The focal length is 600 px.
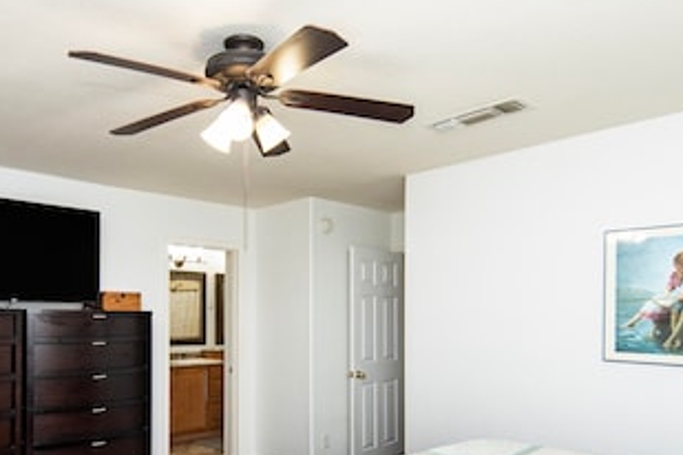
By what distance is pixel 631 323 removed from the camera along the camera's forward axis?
3.19 metres

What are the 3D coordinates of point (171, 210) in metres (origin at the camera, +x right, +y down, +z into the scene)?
(-1.38, -0.12, 4.70)

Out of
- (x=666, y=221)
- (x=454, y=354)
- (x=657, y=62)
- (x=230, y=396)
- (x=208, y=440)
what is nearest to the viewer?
(x=657, y=62)

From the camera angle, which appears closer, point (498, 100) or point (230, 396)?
point (498, 100)

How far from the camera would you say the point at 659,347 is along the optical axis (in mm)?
3097

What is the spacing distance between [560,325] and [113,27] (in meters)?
2.70

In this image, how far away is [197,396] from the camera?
238 inches

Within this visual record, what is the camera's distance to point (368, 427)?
5012 mm

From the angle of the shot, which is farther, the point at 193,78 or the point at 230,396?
the point at 230,396

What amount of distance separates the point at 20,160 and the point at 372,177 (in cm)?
229

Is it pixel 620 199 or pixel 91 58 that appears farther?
pixel 620 199

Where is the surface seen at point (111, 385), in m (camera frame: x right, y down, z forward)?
(-1.52, 1.04, 3.69)

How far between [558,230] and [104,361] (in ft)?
9.37

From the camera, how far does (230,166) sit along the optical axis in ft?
12.6

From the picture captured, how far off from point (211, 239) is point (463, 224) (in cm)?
213

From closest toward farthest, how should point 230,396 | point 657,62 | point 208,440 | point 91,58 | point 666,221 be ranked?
1. point 91,58
2. point 657,62
3. point 666,221
4. point 230,396
5. point 208,440

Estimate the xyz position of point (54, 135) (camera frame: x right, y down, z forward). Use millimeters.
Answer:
(-1551, -482, 3133)

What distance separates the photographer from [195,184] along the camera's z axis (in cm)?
432

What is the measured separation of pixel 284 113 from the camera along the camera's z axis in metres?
2.96

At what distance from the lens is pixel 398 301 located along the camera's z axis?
18.2 ft

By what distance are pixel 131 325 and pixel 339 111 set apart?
246cm

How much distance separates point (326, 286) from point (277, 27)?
3031 millimetres

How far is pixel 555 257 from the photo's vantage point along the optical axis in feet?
11.5
